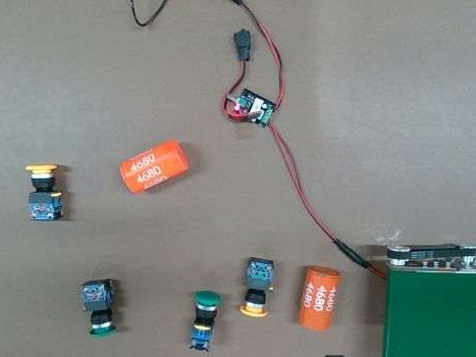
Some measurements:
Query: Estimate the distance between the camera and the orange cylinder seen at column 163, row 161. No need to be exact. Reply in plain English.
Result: The orange cylinder seen at column 163, row 161 is at a depth of 0.52 m.
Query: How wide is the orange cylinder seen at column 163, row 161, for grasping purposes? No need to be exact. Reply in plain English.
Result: The orange cylinder seen at column 163, row 161 is approximately 0.05 m in width.
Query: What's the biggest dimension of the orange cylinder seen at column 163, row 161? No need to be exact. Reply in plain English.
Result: Along its longest axis, the orange cylinder seen at column 163, row 161 measures 0.09 m.
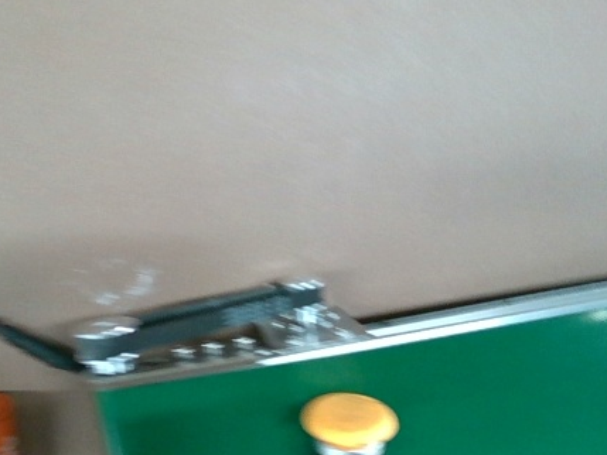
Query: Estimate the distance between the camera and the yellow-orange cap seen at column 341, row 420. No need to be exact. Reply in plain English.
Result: The yellow-orange cap seen at column 341, row 420 is at a depth of 0.26 m.
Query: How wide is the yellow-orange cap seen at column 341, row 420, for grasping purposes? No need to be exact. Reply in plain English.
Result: The yellow-orange cap seen at column 341, row 420 is approximately 0.03 m in width.
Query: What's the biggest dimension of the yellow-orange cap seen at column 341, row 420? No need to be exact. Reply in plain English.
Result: Along its longest axis, the yellow-orange cap seen at column 341, row 420 measures 0.05 m.
